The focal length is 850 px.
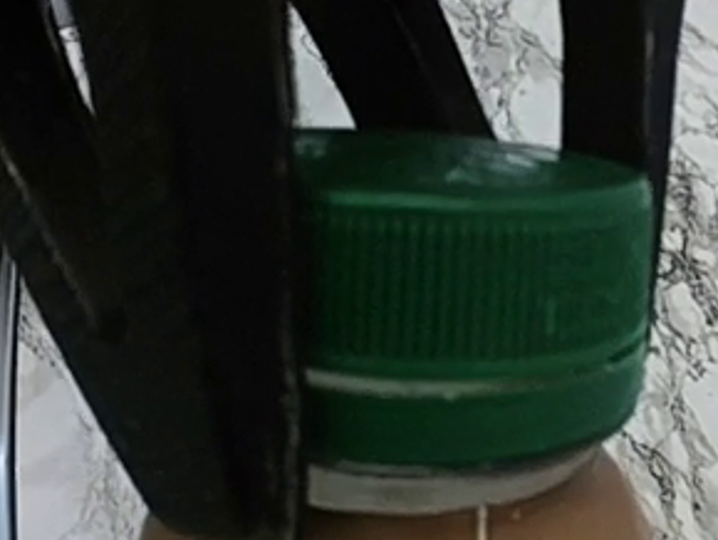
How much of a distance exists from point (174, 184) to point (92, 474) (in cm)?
38.7

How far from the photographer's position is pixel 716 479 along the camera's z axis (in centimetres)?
39.3

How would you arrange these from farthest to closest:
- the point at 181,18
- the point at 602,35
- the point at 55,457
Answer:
1. the point at 55,457
2. the point at 602,35
3. the point at 181,18

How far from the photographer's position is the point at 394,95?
0.348ft

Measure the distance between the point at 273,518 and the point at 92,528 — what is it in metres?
0.363

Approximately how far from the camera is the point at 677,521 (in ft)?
1.242

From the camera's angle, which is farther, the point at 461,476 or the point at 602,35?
the point at 602,35

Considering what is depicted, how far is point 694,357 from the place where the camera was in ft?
1.451

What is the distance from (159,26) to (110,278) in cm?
2.3

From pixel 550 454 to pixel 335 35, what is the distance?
72mm

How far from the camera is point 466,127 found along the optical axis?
0.334 ft

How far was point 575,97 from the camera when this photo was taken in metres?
0.082

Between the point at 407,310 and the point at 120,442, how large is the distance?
0.024 m

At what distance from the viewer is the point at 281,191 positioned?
0.049 m

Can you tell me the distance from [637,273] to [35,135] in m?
0.048

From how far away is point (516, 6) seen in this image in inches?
26.81

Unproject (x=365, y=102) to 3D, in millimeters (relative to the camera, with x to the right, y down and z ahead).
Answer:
(1, -22, 109)

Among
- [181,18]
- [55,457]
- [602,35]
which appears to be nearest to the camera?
[181,18]

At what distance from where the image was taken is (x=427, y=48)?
105mm

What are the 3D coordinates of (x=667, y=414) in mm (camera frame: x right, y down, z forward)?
(159, 76, 419)

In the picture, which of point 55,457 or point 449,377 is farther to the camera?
point 55,457

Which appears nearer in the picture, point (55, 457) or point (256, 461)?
point (256, 461)

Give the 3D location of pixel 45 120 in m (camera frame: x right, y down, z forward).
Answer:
(-0.026, -0.012, 0.066)
